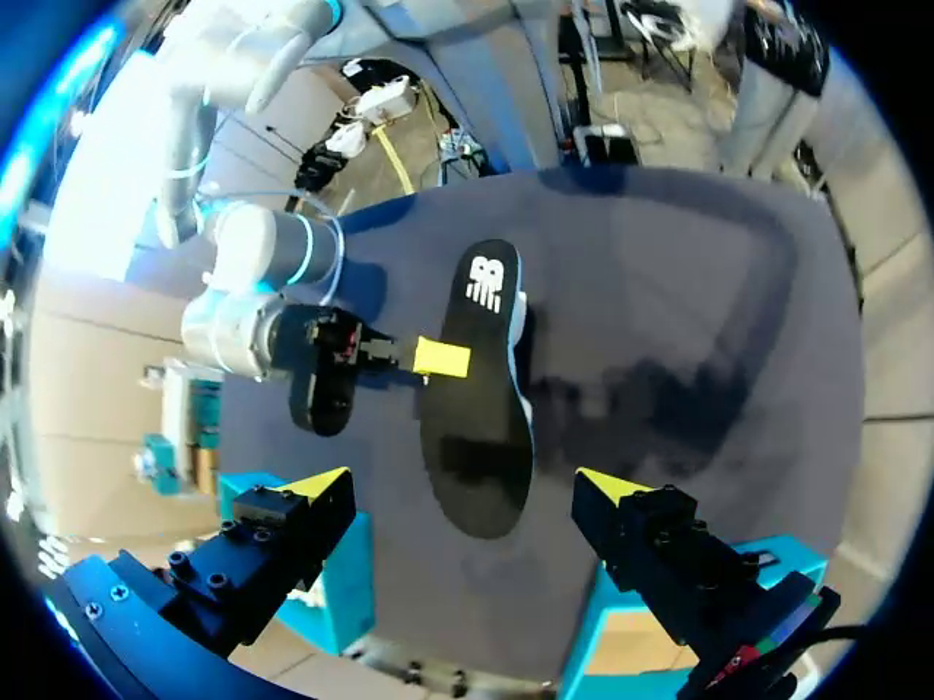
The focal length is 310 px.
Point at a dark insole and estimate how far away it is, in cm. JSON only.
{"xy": [475, 426], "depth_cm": 22.6}
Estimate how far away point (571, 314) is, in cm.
43.3
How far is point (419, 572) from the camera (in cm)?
45.1
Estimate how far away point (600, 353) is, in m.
0.410
